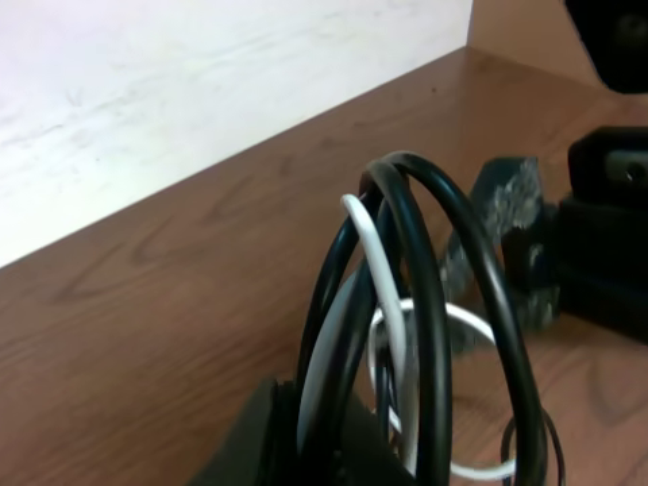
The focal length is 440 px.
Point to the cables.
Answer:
(415, 272)

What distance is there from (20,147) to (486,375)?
0.544 metres

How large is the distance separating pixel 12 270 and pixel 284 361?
366mm

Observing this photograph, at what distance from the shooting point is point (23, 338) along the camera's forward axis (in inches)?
17.73

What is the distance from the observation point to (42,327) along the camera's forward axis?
460mm

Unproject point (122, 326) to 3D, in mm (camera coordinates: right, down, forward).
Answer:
(-216, 89, 459)

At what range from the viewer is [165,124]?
57.5cm

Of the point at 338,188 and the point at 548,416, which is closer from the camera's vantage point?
the point at 548,416

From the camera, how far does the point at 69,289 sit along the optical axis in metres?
0.496

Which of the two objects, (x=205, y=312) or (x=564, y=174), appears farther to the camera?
(x=564, y=174)

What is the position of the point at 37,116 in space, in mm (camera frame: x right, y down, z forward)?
(-319, -140, 469)

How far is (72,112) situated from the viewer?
0.490 metres

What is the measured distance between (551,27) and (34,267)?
36.06 inches

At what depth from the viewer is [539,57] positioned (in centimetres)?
84.6

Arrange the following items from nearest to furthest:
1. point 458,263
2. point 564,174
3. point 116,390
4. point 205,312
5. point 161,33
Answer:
point 458,263
point 116,390
point 205,312
point 161,33
point 564,174

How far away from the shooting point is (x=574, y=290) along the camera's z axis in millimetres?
165

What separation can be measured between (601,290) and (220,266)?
1.383 feet

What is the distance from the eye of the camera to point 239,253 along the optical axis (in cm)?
53.1
